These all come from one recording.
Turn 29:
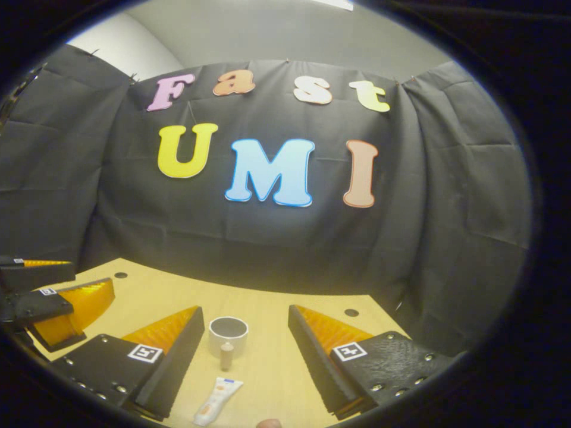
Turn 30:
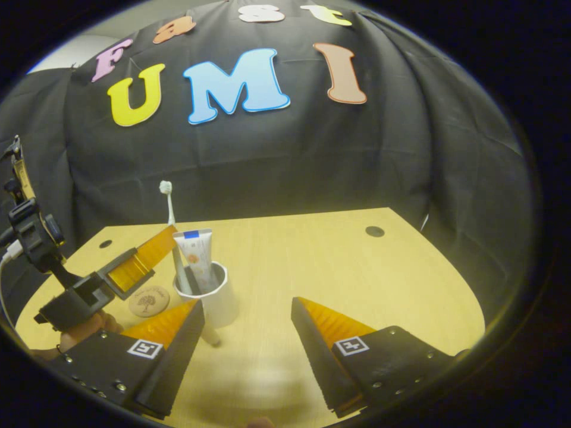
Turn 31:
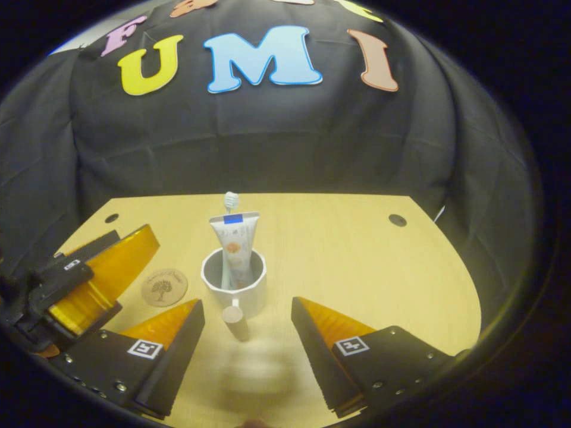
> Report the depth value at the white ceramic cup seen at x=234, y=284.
21.3 centimeters.
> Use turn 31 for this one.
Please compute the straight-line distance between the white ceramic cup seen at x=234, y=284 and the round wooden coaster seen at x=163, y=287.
14.5 centimeters.
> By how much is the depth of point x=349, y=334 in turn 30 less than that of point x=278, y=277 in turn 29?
64.4 centimeters.
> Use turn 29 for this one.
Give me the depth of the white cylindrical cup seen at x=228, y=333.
31.0 centimeters.
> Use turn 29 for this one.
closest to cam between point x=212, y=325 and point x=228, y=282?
Point x=212, y=325.
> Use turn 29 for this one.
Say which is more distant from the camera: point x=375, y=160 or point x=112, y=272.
Point x=375, y=160.
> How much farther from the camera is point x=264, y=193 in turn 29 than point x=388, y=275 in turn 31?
43.4 centimeters.
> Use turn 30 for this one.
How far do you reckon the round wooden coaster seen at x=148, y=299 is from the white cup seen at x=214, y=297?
18.6 centimeters.
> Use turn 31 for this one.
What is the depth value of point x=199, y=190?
63.0 centimeters.
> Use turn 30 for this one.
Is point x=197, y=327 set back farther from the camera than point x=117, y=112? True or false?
False.
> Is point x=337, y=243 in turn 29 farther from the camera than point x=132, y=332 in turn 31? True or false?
True.
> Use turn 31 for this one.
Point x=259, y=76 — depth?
41.8 centimeters.
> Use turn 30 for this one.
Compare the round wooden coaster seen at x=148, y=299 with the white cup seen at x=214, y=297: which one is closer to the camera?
The white cup.
